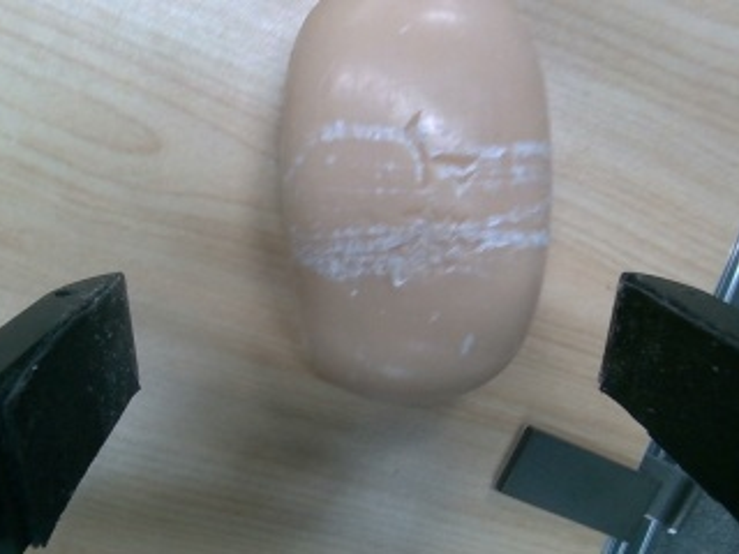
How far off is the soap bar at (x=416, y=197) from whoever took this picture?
Estimated at 9.7 centimetres.
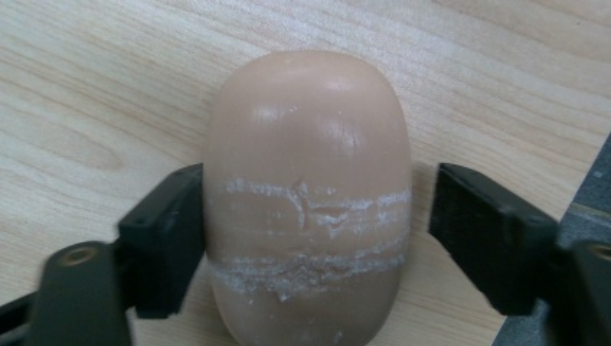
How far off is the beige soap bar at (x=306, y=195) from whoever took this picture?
Estimated at 7.1 centimetres.
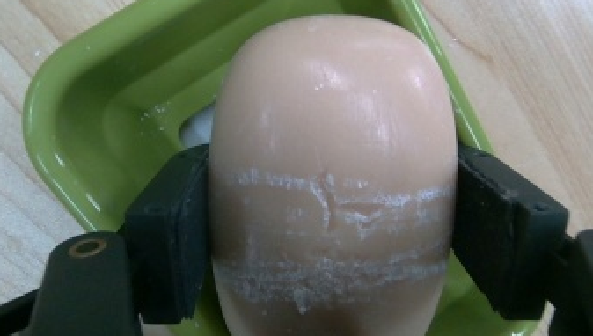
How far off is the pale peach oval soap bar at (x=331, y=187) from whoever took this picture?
Estimated at 7.3 centimetres.
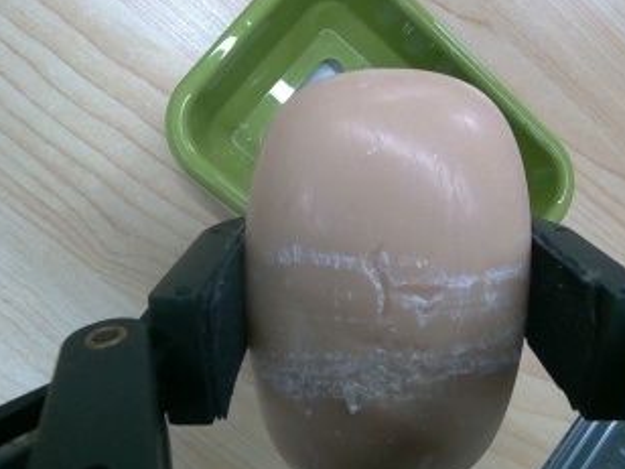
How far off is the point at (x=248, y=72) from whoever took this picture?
Estimated at 16.1 centimetres.
